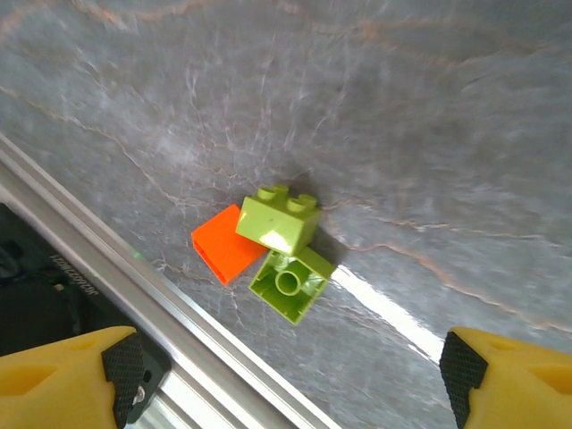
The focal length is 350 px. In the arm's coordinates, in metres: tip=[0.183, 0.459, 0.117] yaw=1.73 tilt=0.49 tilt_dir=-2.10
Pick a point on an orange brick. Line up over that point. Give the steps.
Orange brick: at (223, 246)
Going straight down, the gripper lands at: (361, 252)
Error right in the image ≈ -0.065 m
Error up in the image ≈ 0.003 m
Image right, in the arm's axes = (cos(yaw), sin(yaw)) = (cos(1.73), sin(1.73)) = (-0.159, 0.987)
Image up, in the arm's axes = (-sin(yaw), cos(yaw)) = (-0.987, -0.159)
Move = error right × image right + error up × image up = -0.065 × (-0.159, 0.987) + 0.003 × (-0.987, -0.159) = (0.007, -0.065) m
Target = tip + move = (0.183, 0.459) + (0.007, -0.065) = (0.190, 0.394) m
Length of the move = √(0.007² + (-0.065)²) = 0.065 m
Lined up to begin with (within 0.02 m)? 0.065 ≥ 0.02, so no
